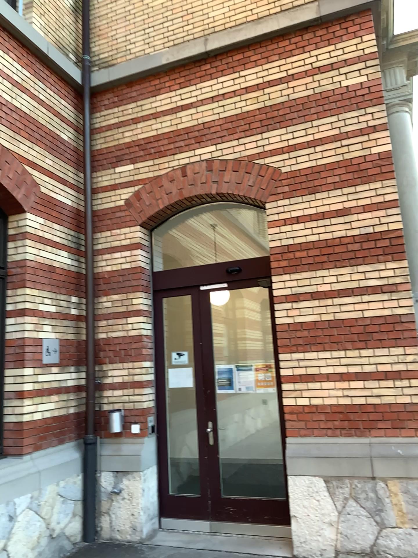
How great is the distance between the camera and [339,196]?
14.9ft

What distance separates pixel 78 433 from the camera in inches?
185

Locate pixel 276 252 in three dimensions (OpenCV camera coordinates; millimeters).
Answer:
(698, -205, 4715)

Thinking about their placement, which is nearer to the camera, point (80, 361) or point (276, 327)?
point (276, 327)

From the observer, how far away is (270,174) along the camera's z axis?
15.9 ft

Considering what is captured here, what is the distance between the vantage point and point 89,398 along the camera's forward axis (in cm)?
486

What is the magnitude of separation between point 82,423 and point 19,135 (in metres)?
3.00

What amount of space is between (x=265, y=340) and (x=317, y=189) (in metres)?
1.66

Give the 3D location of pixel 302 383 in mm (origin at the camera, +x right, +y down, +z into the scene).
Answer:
(899, 1051, 4398)

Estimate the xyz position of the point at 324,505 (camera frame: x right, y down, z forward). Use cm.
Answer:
(102, 204, 405)

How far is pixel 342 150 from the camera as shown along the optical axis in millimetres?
4613

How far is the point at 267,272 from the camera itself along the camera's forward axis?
4754 mm

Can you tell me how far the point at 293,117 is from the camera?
16.1ft

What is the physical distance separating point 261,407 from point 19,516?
2.45 metres

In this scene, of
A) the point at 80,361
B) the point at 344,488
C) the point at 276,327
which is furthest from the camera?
the point at 80,361

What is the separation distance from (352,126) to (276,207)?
1.08 meters

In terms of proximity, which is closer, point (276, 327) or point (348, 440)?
point (348, 440)

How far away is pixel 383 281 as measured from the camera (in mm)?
4293

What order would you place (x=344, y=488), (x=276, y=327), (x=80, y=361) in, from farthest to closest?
(x=80, y=361) > (x=276, y=327) > (x=344, y=488)

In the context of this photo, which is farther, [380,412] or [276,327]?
[276,327]

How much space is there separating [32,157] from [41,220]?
2.15ft

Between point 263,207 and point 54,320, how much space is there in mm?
2492

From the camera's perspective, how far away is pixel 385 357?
4180 mm
